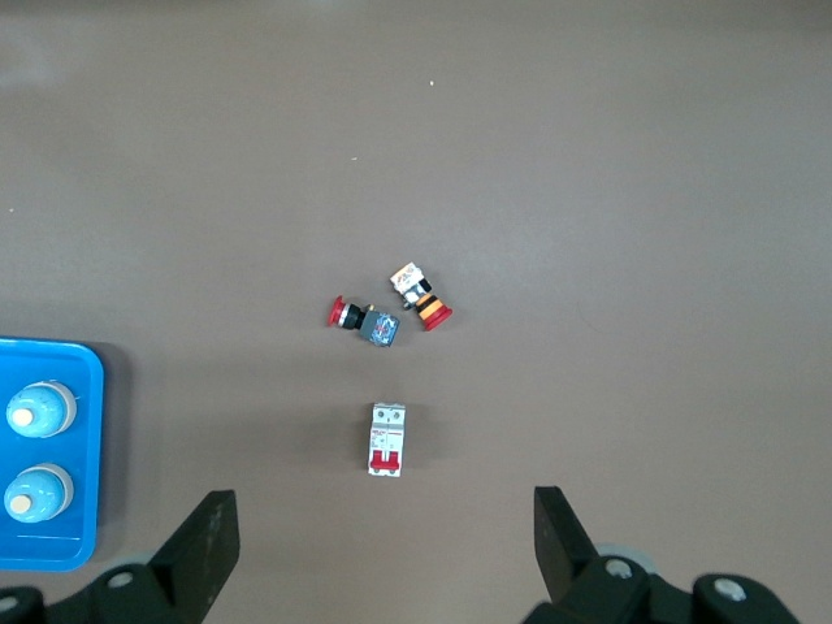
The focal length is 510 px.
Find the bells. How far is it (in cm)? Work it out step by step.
Pixel: (37, 494)
Endpoints: (29, 468), (47, 521)
Apparent size = sqrt((47 - 29)**2 + (521 - 468)**2) = 56 px
Real size ~ 6.4 cm
Distance = focal length * real size / apparent size = 510 * 6.4 / 56 = 58.3 cm
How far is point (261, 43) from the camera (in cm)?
58.7
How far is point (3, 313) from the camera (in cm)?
58.9
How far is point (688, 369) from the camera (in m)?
0.614
